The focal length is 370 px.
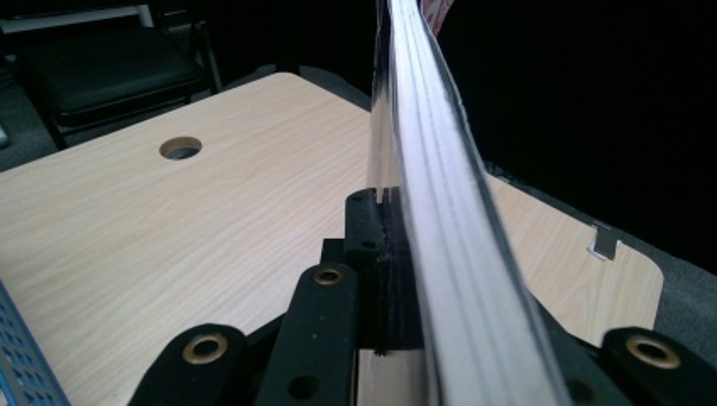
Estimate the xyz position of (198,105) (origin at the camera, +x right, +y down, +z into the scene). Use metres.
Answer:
(-0.232, -0.142, 0.531)

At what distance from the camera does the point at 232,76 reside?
1736 millimetres

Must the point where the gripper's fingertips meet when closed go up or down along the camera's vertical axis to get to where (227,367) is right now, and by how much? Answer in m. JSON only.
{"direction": "down", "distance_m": 0.018}

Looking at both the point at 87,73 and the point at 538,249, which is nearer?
the point at 538,249

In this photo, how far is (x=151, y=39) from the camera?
115.1cm

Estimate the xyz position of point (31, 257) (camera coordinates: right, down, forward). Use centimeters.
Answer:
(-29.2, 4.9, 32.5)

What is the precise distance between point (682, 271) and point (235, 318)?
156.9 cm

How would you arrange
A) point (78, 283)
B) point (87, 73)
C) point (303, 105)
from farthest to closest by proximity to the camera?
point (87, 73) > point (303, 105) > point (78, 283)

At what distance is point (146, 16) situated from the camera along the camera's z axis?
1.693m

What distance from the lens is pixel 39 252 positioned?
0.329 m

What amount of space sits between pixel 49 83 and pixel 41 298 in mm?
883

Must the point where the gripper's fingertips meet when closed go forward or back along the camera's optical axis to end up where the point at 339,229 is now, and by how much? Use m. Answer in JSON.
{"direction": "forward", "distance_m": 0.273}

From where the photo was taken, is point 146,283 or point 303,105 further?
point 303,105

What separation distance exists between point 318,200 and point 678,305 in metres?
1.368

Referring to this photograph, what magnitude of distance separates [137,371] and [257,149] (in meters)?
0.280

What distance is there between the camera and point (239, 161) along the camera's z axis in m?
0.449

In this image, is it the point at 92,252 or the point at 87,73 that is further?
the point at 87,73

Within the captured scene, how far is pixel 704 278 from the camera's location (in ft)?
4.132

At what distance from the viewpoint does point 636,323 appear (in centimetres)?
33.8

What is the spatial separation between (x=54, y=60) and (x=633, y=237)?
1.614 m

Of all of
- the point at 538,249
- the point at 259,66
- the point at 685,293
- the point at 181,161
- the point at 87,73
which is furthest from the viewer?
the point at 259,66

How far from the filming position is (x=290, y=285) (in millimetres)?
332

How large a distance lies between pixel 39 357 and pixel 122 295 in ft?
0.211

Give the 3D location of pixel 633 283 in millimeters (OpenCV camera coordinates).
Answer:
(281, 82, 373)

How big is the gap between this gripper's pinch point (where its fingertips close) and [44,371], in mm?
283

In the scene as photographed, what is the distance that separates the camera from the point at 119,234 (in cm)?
35.2

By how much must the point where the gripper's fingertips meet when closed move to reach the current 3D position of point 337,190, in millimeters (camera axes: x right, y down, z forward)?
(-34, -23, 316)
